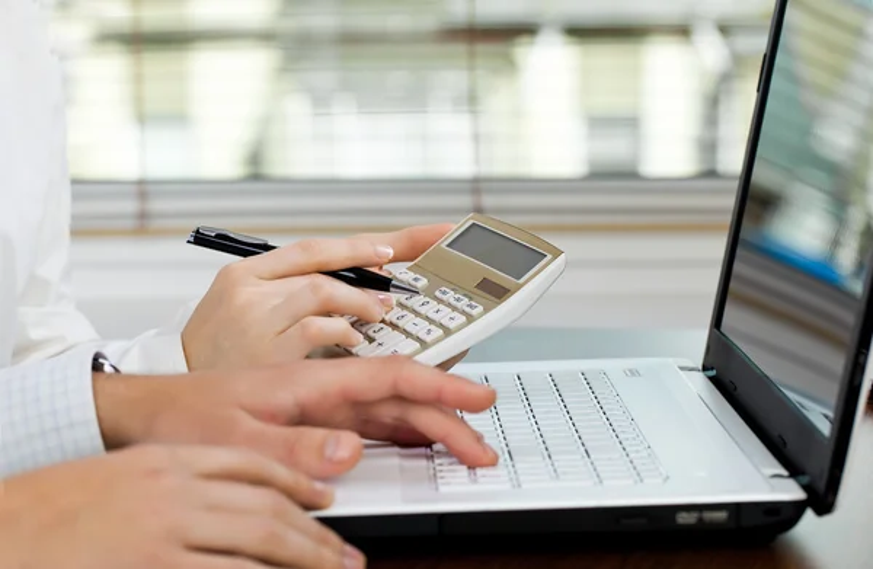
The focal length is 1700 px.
Give me the direct distance from the calculator at pixel column 463, row 293 to the pen at pixel column 264, row 246.
=> Approx. 145 millimeters
Depth reading at the calculator?
=> Approx. 988 millimeters
How far away does the pen clip sit from the point where this was shot?
=> Approx. 1057 millimeters
Taking point column 76, row 370 as the closer one, how much farther is the pen at pixel column 264, row 246?
=> Approx. 168 millimeters
Find the real distance, not the image one, between the pen clip at pixel column 233, row 237 and point column 467, row 265.
=> Approx. 151 millimeters
Which is nearer to the camera, would you say: point column 662, row 469 or point column 467, row 265?
=> Point column 662, row 469
What is the depth value of point column 438, row 403?
=> Approx. 854 millimeters
